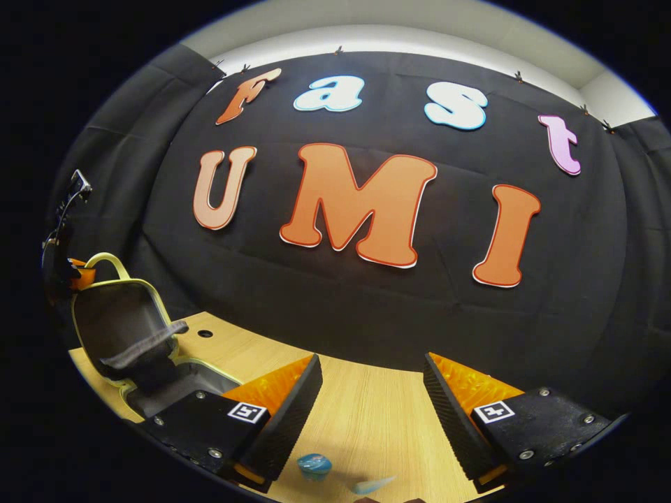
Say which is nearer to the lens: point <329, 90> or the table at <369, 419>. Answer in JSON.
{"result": "table at <369, 419>"}
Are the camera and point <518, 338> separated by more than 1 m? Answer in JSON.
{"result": false}
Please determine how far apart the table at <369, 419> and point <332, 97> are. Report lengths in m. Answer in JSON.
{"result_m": 0.996}
